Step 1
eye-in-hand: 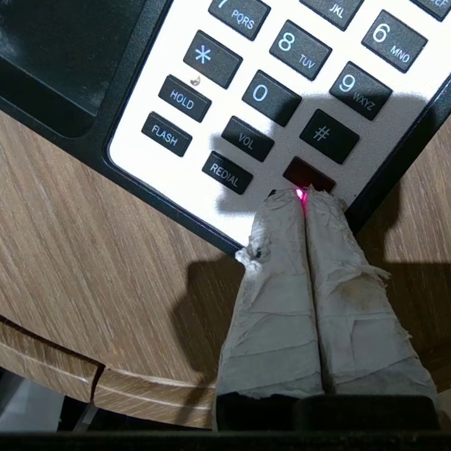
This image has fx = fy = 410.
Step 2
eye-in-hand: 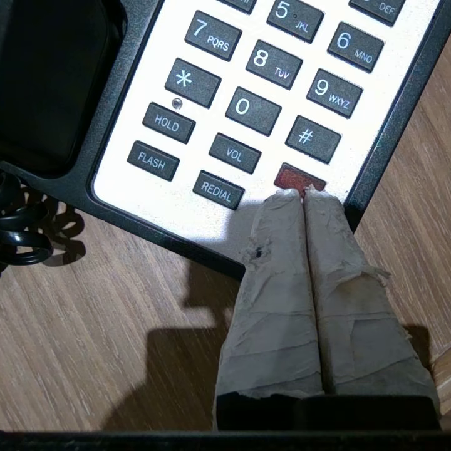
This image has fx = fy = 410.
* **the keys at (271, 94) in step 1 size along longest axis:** 15 millimeters
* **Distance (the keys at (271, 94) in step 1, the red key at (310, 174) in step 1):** 26 millimeters
